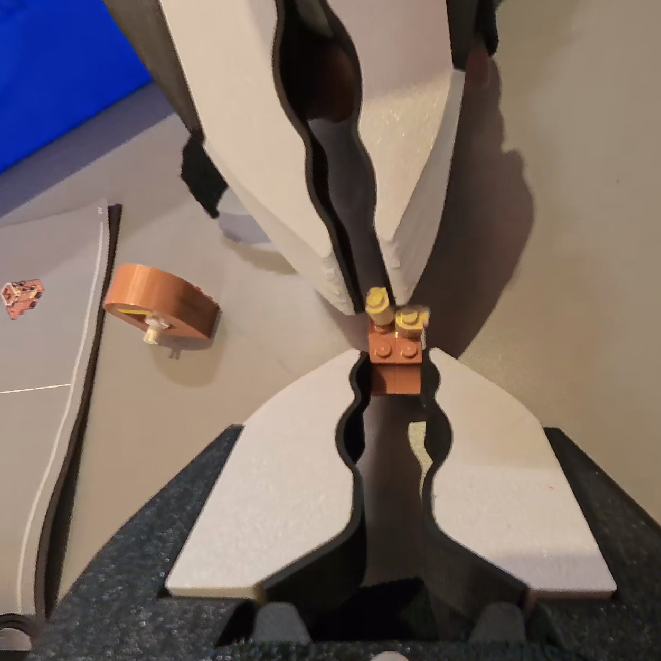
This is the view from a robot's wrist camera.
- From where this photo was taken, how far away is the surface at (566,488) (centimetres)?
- 6.9 cm
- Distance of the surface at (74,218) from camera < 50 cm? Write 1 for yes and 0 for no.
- 1
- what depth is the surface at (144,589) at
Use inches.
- 2.4 in
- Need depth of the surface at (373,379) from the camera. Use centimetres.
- 12.9 cm
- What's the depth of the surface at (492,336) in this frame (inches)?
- 5.9 in
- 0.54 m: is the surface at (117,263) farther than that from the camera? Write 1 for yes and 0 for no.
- 0
